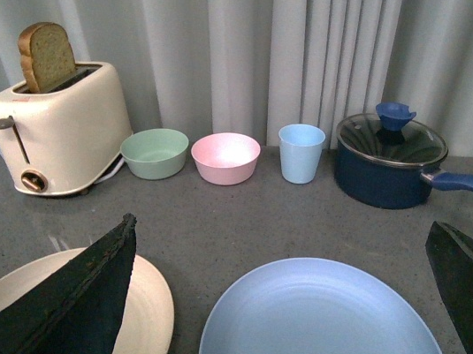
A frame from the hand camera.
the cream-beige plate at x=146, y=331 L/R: left
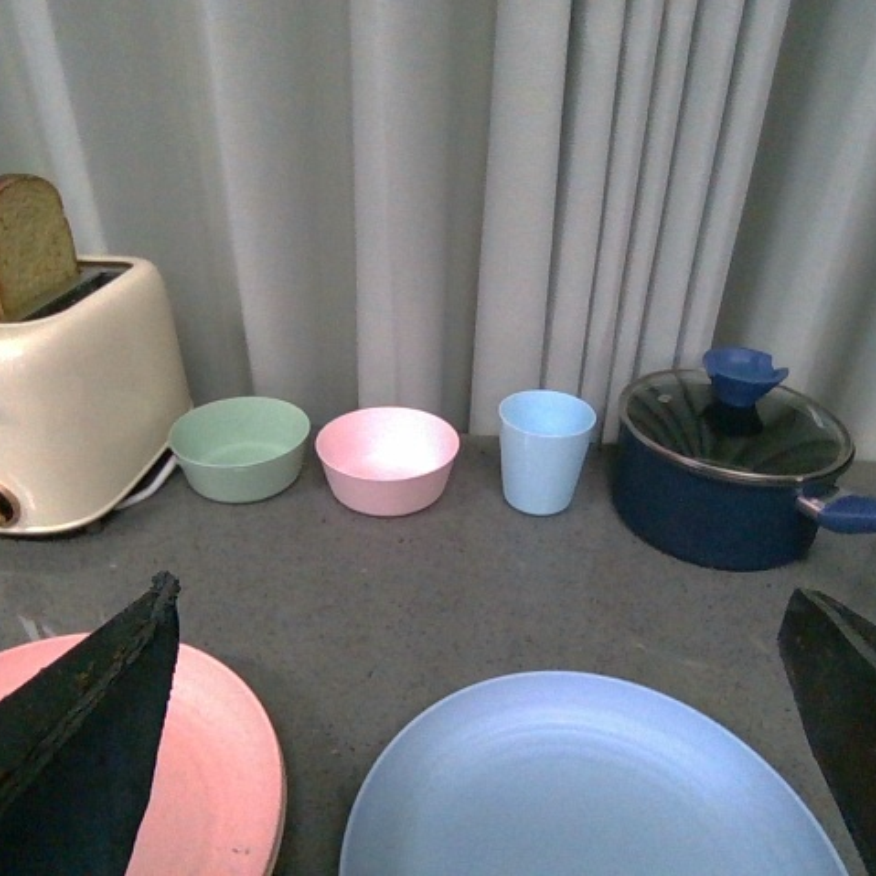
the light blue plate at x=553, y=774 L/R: right
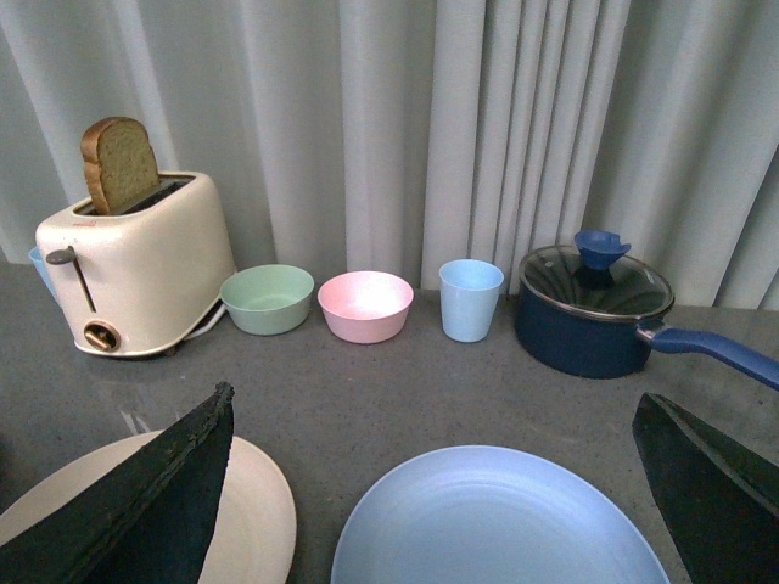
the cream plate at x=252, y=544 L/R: left
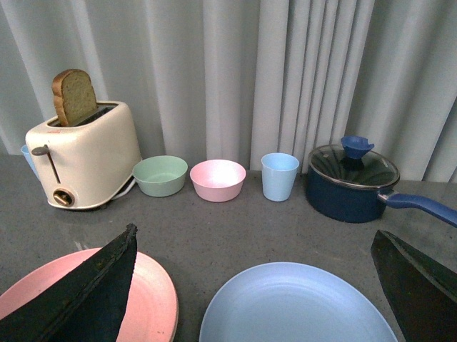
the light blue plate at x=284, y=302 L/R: right
